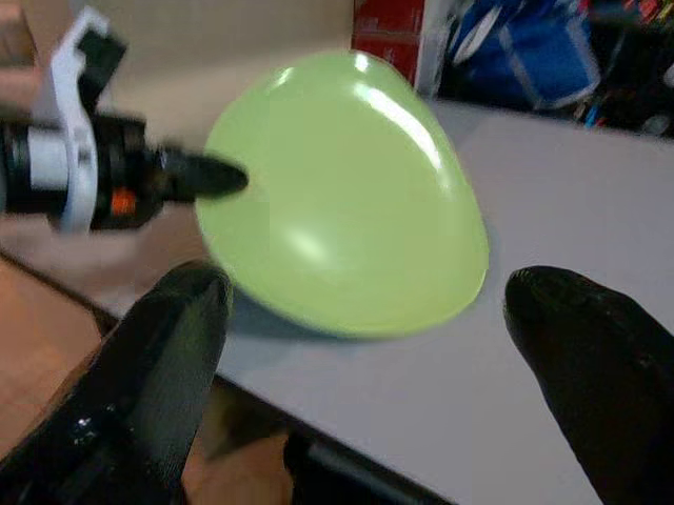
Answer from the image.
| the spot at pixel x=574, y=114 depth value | 79.4 centimeters |
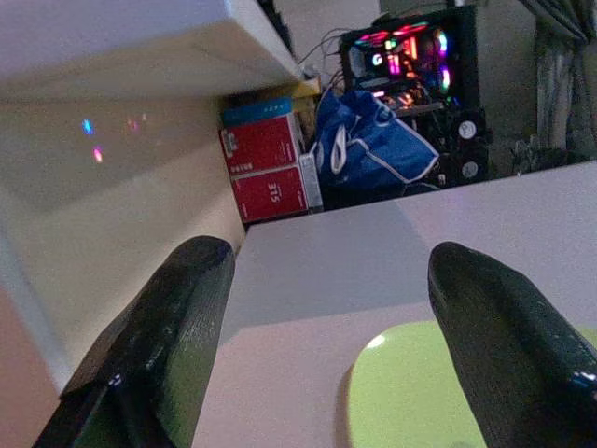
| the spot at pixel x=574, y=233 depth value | 44.8 centimeters |
